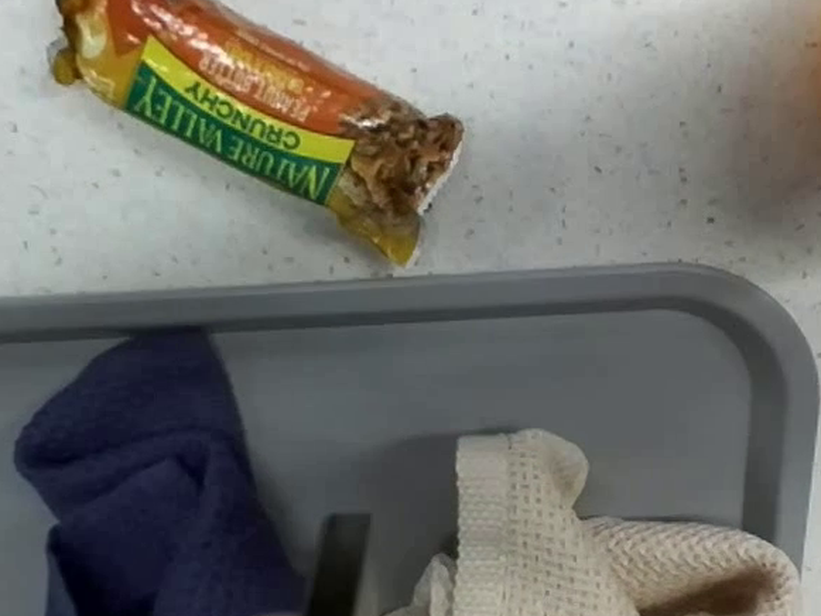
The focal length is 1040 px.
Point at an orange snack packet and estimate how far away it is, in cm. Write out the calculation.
Position in the image: (163, 51)
Edge pixels: (57, 0), (432, 194)
Size in pixels = sqrt((432 - 57)**2 + (194 - 0)**2) = 422 px
True size ~ 12.4 cm
Depth = focal length * true size / size in pixels = 1040 * 12.4 / 422 = 30.6 cm
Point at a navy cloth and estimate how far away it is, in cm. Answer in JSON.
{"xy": [170, 567], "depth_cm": 35.2}
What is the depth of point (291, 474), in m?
0.387
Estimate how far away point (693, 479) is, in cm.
38.6
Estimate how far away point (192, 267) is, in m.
0.359
